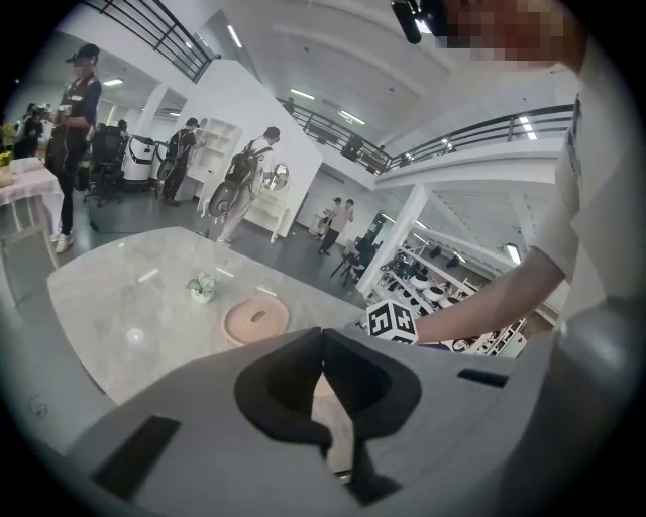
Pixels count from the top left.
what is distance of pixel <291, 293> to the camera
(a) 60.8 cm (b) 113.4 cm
(a)
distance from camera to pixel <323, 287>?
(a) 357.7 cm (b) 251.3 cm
(b)
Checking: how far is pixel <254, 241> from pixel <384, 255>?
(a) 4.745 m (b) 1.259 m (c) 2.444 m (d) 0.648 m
(c)
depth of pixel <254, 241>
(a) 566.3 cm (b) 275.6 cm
(b)
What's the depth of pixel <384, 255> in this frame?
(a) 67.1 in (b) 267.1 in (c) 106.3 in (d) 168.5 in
(c)
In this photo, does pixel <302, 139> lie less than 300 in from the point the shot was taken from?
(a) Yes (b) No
(a)
